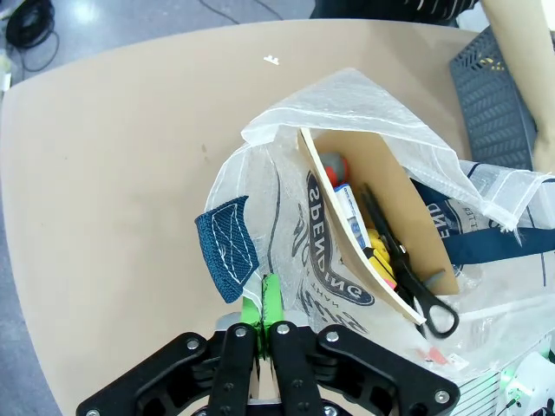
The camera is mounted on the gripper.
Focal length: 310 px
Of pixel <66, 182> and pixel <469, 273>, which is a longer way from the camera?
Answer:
Probably pixel <66, 182>.
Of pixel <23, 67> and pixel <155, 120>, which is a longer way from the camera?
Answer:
Probably pixel <23, 67>.
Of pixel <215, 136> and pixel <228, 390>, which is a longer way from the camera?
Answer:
Probably pixel <215, 136>.
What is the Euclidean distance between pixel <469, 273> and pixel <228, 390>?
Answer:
Around 28.3 cm, point to point.
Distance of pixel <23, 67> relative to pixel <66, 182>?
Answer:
roughly 152.4 cm
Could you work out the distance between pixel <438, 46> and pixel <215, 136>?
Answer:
My estimate is 38.3 cm.
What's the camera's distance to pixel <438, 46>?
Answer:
The camera is 41.4 cm from pixel <438, 46>.
